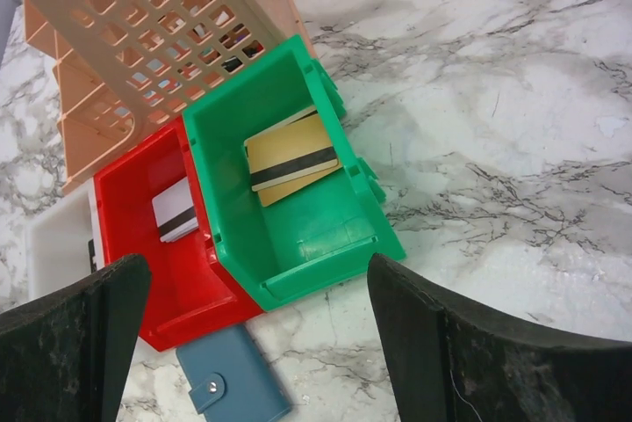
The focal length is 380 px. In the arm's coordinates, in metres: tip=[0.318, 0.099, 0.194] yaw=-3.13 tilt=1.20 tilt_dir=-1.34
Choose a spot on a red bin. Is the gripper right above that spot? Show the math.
Red bin: at (204, 283)
Spot straight below the gripper: (376, 291)
Error right in the picture ~ -0.167 m
Error up in the picture ~ 0.013 m
Picture right, in the arm's axes = (cos(yaw), sin(yaw)) = (cos(-3.13), sin(-3.13)) = (-1.000, -0.012)
Picture up, in the arm's axes = (-sin(yaw), cos(yaw)) = (0.012, -1.000)
Move = error right * picture right + error up * picture up = -0.167 * (-1.000, -0.012) + 0.013 * (0.012, -1.000) = (0.167, -0.011) m
New position = tip + move = (0.318, 0.099) + (0.167, -0.011) = (0.485, 0.088) m
Distance to move = sqrt(0.167**2 + (-0.011)**2) = 0.167 m
Lined up (within 0.02 m)? 0.167 >= 0.02, so no
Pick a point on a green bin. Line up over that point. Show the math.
Green bin: at (297, 245)
Spot straight below the gripper: (376, 291)
Error right in the picture ~ -0.065 m
Error up in the picture ~ 0.041 m
Picture right, in the arm's axes = (cos(yaw), sin(yaw)) = (cos(-3.13), sin(-3.13)) = (-1.000, -0.012)
Picture up, in the arm's axes = (-sin(yaw), cos(yaw)) = (0.012, -1.000)
Move = error right * picture right + error up * picture up = -0.065 * (-1.000, -0.012) + 0.041 * (0.012, -1.000) = (0.065, -0.040) m
New position = tip + move = (0.318, 0.099) + (0.065, -0.040) = (0.383, 0.059) m
Distance to move = sqrt(0.065**2 + (-0.040)**2) = 0.076 m
Already lined up (within 0.02 m)? 0.076 >= 0.02, so no
